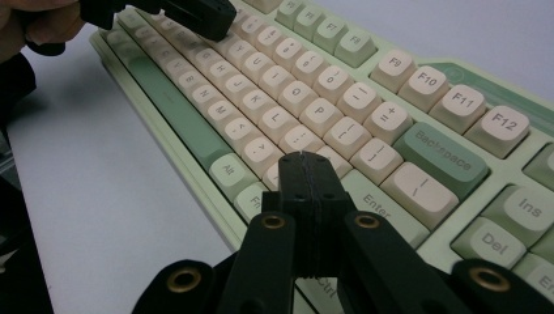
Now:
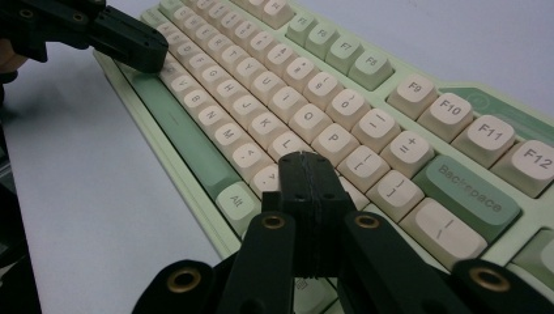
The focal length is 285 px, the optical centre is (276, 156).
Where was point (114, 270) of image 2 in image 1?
[113, 241]
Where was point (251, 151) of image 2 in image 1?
[242, 124]
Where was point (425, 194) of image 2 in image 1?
[403, 158]
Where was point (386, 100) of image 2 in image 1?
[369, 76]
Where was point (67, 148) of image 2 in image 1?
[66, 132]
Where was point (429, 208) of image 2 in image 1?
[406, 170]
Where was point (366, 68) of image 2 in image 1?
[350, 46]
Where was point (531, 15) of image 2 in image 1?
out of view
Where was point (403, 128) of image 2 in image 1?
[383, 100]
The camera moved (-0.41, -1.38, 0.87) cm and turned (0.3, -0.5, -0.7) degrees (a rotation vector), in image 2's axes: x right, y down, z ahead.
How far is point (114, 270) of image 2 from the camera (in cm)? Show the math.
In image 1: (113, 241)
Lens distortion: small
With the camera's turn undone = (113, 241) rotated by (-0.3, 0.5, 0.7) degrees = (115, 240)
Disparity in y = 240 - 270 = -30 px
Pixels from centre = 240 - 156 = 84 px
Depth = (focal length * move down - pixels from centre * move ahead) / disparity = (285 * (-1.38) - 84 * 0.87) / (-30) = (-393.3 - 73.08) / (-30) = -466.38 / (-30) = 15.5 cm
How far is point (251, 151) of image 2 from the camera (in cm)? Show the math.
In image 1: (242, 124)
Lens distortion: small
With the camera's turn undone = (242, 124) rotated by (-0.3, 0.5, 0.7) degrees = (245, 125)
Disparity in y = 125 - 151 = -26 px
Pixels from centre = 125 - 156 = -31 px
Depth = (focal length * move down - pixels from centre * move ahead) / disparity = (285 * (-1.38) - (-31) * 0.87) / (-26) = (-393.3 - (-26.97)) / (-26) = -366.33 / (-26) = 14.1 cm
